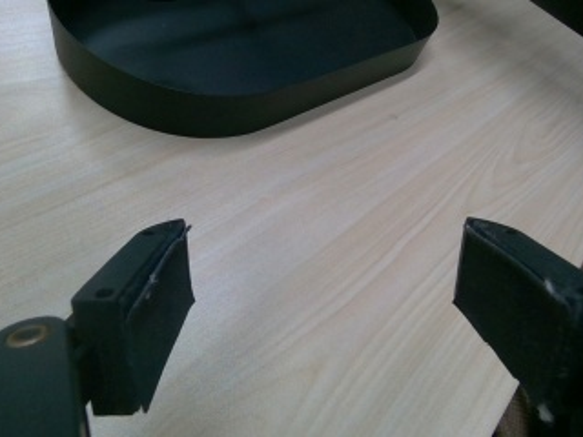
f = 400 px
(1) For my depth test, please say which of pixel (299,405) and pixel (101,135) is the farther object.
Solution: pixel (101,135)
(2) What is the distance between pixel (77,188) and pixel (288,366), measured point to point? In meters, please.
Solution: 0.119 meters
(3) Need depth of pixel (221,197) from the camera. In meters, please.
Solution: 0.194 meters
